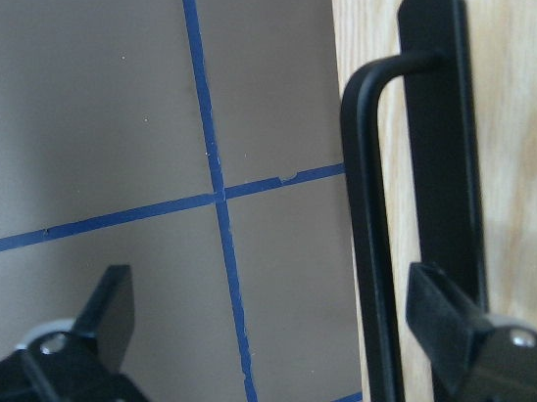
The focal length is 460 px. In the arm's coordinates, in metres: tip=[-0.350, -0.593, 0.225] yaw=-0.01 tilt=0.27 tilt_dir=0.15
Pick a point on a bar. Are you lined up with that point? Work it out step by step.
Bar: at (363, 225)
Going straight down, the gripper lands at: (183, 170)
Offset right in the image: about 0.025 m
Offset up in the image: about 0.022 m, ignoring height (the point only appears below the landing spot because of the viewpoint)
Image right, in the arm's axes = (cos(yaw), sin(yaw)) = (cos(-0.01), sin(-0.01)) = (1.000, -0.010)
Image up, in the arm's axes = (-sin(yaw), cos(yaw)) = (0.010, 1.000)
Move = offset right * image right + offset up * image up = 0.025 * (1.000, -0.010) + 0.022 * (0.010, 1.000) = (0.025, 0.022) m
Goal = tip + move = (-0.350, -0.593) + (0.025, 0.022) = (-0.325, -0.571) m
Distance to move = sqrt(0.025^2 + 0.022^2) = 0.033 m
Lined up (within 0.02 m)? 0.033 >= 0.02, so no
